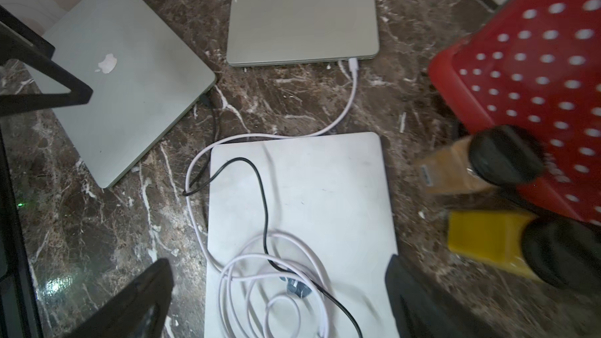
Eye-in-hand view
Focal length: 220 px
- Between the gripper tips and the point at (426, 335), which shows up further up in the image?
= The gripper tips.
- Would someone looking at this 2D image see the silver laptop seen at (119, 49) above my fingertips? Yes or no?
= Yes.
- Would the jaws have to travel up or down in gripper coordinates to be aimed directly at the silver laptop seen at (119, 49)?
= Up.
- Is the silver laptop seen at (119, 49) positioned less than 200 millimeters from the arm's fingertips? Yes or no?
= No.
